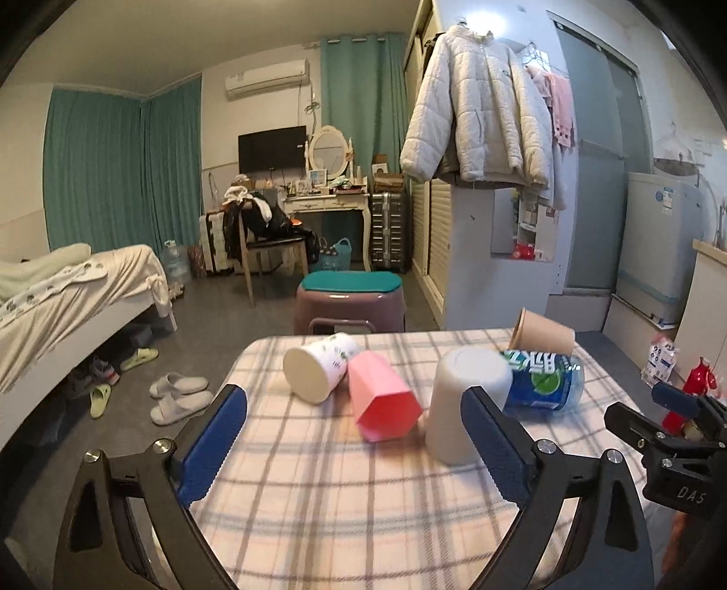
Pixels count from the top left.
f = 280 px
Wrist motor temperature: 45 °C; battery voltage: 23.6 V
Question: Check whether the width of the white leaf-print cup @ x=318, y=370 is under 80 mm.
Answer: yes

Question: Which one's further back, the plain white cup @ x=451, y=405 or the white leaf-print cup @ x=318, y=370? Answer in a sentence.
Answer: Given the plain white cup @ x=451, y=405 and the white leaf-print cup @ x=318, y=370, the farther one from the lens is the white leaf-print cup.

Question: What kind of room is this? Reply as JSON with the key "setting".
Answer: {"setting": "bedroom"}

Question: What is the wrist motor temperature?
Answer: The wrist motor temperature is 45 °C.

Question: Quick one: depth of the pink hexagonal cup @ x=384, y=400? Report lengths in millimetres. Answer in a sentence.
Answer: The camera sees the pink hexagonal cup @ x=384, y=400 at a depth of 246 mm.

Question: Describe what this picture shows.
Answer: A gripper's jaws reach toward several cups and containers on a plaid-covered table, in a room with a bed, teal curtains and hanging clothes.

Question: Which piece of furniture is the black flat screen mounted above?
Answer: the white dressing table

